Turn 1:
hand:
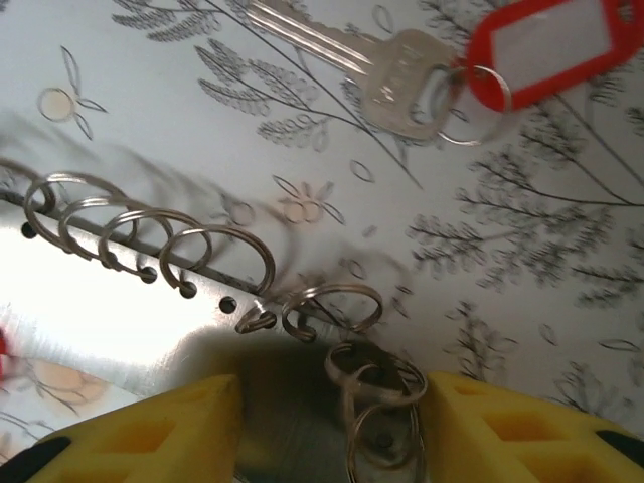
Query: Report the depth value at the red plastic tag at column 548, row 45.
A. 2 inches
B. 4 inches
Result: B
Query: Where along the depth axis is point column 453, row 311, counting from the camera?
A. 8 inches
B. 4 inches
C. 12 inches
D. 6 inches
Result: B
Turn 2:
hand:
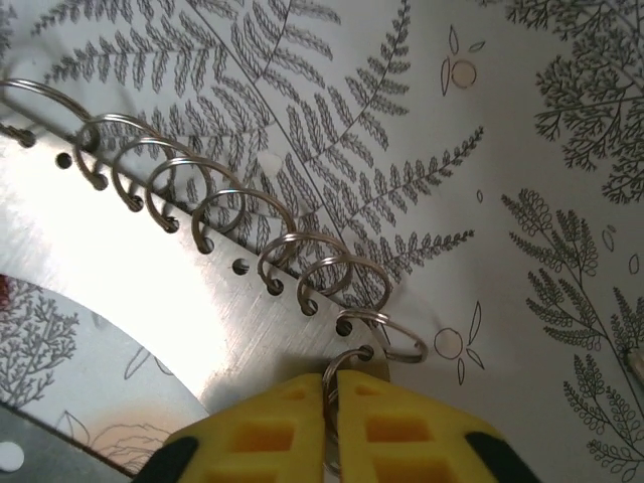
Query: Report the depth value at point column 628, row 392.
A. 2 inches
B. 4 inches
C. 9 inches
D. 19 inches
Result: B
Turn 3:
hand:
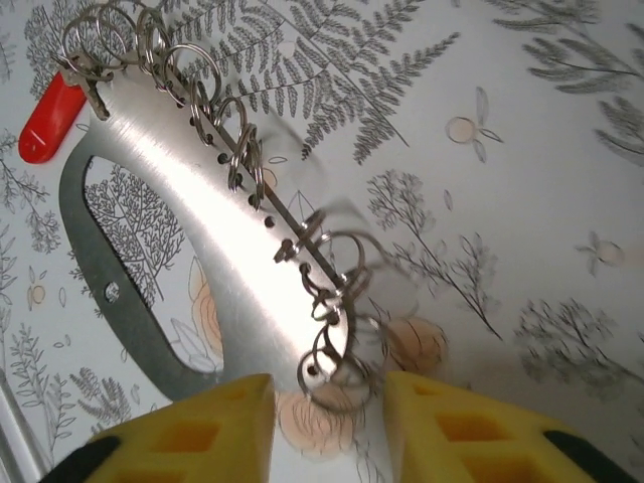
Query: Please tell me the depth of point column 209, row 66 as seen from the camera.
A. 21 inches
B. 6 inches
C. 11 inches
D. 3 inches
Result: B
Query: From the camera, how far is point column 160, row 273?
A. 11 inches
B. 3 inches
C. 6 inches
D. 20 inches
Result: C
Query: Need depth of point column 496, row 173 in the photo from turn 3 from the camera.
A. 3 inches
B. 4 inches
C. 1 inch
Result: B
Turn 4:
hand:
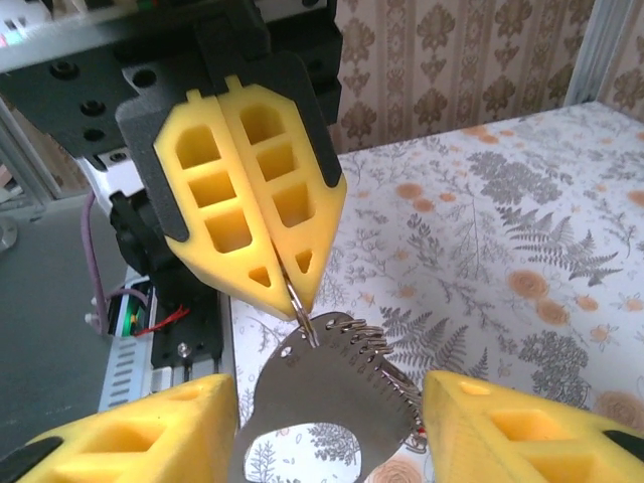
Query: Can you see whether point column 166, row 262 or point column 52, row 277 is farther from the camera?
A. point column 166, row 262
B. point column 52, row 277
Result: B
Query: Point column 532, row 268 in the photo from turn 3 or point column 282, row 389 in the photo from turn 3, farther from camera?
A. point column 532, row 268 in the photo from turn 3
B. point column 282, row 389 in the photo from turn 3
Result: B
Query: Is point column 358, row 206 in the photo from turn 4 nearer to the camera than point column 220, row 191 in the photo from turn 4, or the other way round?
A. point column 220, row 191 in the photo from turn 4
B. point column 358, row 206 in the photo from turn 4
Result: A
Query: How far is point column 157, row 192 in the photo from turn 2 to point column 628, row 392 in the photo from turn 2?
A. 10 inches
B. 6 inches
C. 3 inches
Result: B
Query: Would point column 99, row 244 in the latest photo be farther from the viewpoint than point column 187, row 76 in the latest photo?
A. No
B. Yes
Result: B
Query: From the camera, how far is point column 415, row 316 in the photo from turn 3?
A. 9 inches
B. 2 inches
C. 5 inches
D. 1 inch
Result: C
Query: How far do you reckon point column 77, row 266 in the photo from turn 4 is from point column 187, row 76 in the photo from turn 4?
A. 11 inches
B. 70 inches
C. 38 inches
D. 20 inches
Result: D
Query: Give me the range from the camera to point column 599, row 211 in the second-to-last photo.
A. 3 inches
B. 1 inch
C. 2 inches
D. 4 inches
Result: D
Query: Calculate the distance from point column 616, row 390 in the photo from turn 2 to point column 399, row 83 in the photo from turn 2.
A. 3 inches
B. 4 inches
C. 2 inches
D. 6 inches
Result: B
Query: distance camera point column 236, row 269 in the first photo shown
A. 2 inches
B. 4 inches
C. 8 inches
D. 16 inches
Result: B
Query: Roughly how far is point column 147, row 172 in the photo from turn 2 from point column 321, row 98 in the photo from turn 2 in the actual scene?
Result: 2 inches
